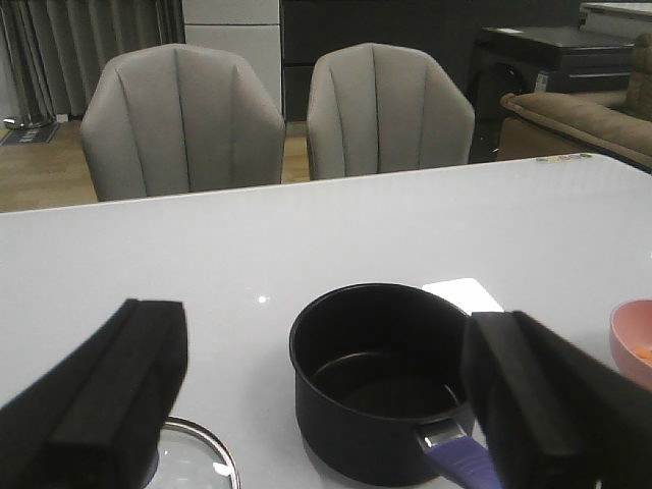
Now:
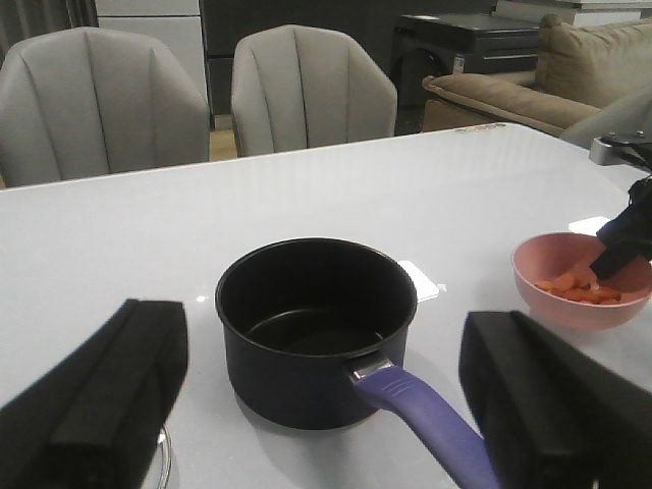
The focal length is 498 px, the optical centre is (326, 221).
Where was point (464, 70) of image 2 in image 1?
[547, 89]
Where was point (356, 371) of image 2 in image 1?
[427, 437]
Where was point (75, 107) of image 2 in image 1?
[162, 120]
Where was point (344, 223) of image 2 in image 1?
[415, 258]
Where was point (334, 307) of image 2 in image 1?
[403, 352]
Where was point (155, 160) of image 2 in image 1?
[231, 172]
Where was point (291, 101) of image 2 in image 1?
[365, 119]
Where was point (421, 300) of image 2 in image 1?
hidden
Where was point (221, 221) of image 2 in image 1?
[293, 247]
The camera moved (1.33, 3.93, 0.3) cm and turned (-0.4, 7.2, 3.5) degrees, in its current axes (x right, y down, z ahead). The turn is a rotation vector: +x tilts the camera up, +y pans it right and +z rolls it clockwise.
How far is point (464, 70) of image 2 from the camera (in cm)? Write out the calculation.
In image 1: (547, 89)
Lens distortion: small
Without the rotation = (547, 89) rotated by (0.4, -7.2, -3.5) degrees = (468, 80)
Parallax in y = 80 − 70 = 10 px
Pixels from centre = 80 − 221 = -141 px
Depth = (focal length × move down − pixels from centre × move ahead) ÷ parallax = (498 × 3.93 − (-141) × 0.3) ÷ 10 = (1957.14 − (-42.3)) ÷ 10 = 1999.44 ÷ 10 = 199.9 cm
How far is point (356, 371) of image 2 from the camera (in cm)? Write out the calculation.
In image 1: (427, 437)
Lens distortion: small
Without the rotation = (427, 437) rotated by (0.4, -7.2, -3.5) degrees = (375, 424)
Parallax in y = 424 − 371 = 53 px
Pixels from centre = 424 − 221 = 203 px
Depth = (focal length × move down − pixels from centre × move ahead) ÷ parallax = (498 × 3.93 − 203 × 0.3) ÷ 53 = (1957.14 − 60.9) ÷ 53 = 1896.24 ÷ 53 = 35.8 cm
